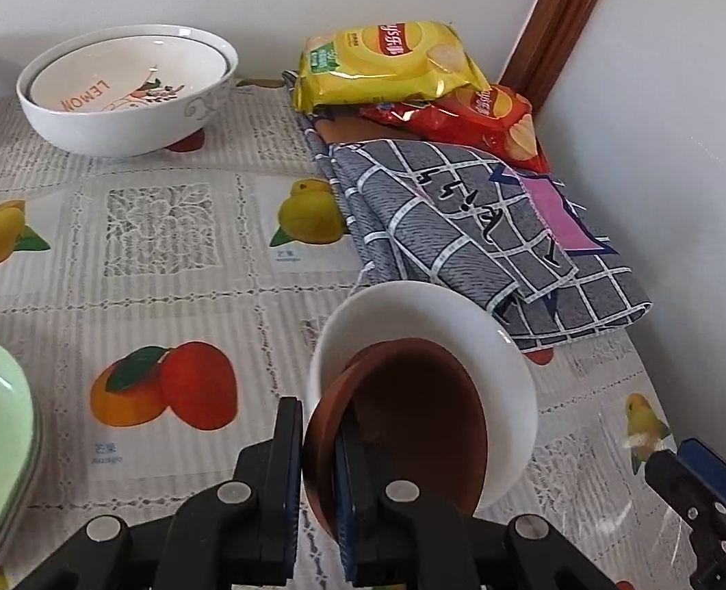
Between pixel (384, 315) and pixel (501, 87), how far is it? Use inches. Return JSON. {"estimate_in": 13.9}
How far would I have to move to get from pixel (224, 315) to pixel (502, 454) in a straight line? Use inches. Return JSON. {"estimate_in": 7.0}
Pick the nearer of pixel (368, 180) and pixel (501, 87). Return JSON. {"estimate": "pixel (368, 180)"}
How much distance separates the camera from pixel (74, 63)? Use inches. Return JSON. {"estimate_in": 11.4}
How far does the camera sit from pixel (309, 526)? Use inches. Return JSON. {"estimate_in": 7.5}
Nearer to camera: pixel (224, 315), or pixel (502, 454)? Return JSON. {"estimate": "pixel (502, 454)"}
